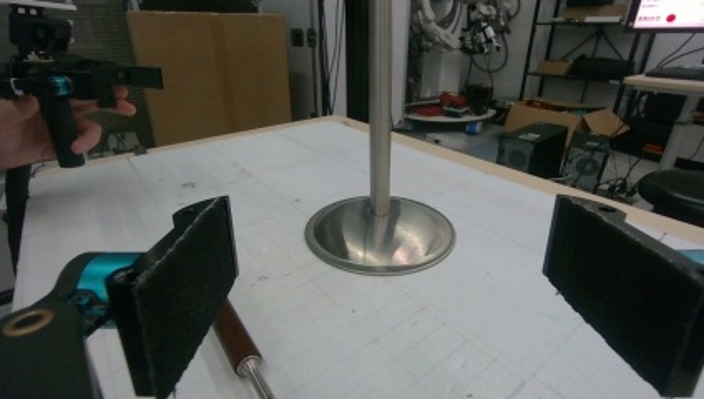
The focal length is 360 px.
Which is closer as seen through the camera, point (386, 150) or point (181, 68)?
point (386, 150)

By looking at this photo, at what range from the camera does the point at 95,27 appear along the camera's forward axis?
6.604 feet

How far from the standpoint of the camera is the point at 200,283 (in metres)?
0.079

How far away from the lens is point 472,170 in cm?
49.9

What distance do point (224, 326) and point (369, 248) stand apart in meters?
0.136

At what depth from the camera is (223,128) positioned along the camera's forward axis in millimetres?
2005

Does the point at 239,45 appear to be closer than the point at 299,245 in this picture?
No

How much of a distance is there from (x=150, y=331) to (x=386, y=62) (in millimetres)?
271

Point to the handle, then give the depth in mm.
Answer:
[233, 338], 221 mm

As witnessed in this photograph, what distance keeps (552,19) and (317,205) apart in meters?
3.151

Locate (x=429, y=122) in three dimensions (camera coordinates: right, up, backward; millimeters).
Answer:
(645, 639, -3010)

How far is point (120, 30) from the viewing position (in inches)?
81.54

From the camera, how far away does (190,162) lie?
1.818ft

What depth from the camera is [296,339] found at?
236 millimetres

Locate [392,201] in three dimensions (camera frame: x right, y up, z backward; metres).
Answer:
(0.045, -0.003, -0.395)

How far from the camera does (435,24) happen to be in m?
2.620

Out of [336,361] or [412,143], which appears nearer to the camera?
[336,361]

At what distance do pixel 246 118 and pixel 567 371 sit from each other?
2.057 m
